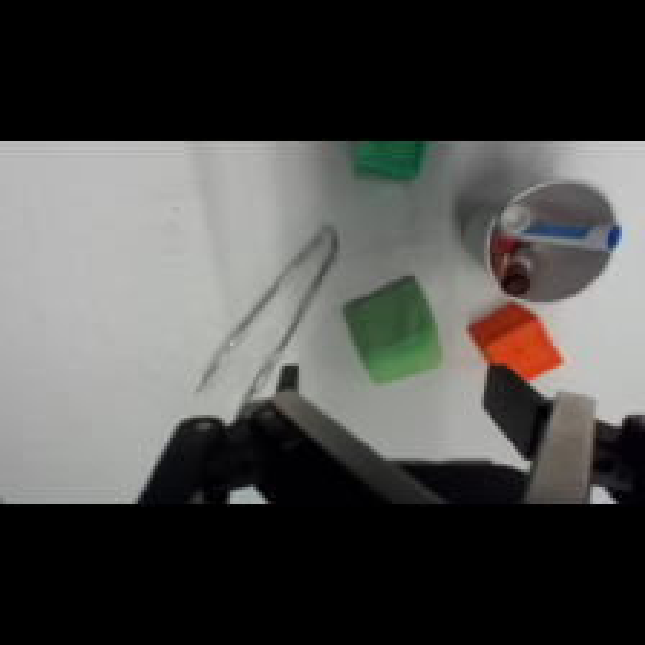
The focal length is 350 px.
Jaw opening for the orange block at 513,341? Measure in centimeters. Just about 5.9 cm.
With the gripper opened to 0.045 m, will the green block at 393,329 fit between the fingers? no
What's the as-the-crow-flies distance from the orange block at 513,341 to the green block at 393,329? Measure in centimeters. About 11.7 cm apart.
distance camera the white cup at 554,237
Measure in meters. Looks like 0.274 m.
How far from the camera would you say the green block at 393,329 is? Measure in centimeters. 35.8 cm, roughly.
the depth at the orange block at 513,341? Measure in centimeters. 34.2 cm, roughly.
